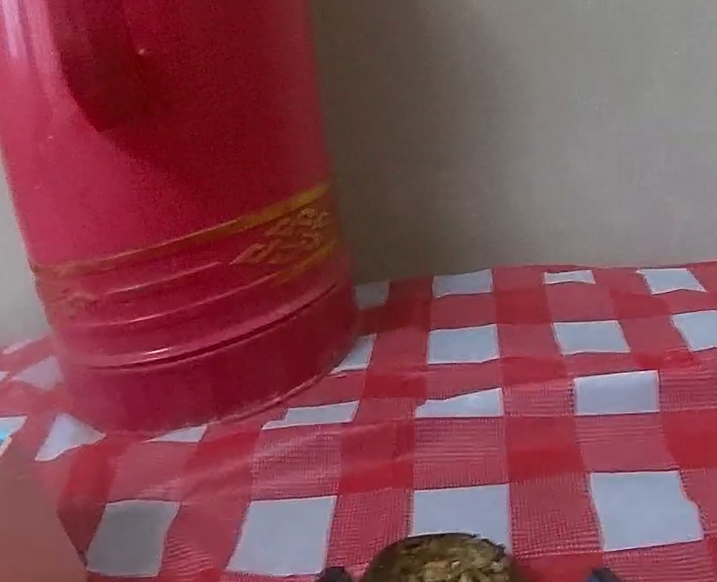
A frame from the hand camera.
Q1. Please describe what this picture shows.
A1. The picture shows the lower part of a large red container with gold-coloured decoration, standing on a red-and-white checked covering in front of a plain wall, with a rough brownish item partly visible at the bottom edge.

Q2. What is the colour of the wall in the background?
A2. The wall is a greyish beige.

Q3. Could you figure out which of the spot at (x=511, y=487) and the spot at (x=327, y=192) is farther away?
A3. the spot at (x=327, y=192)

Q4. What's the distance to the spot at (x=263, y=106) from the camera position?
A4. 243mm

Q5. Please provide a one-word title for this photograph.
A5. Tabletop

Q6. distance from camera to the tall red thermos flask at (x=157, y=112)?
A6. 216mm

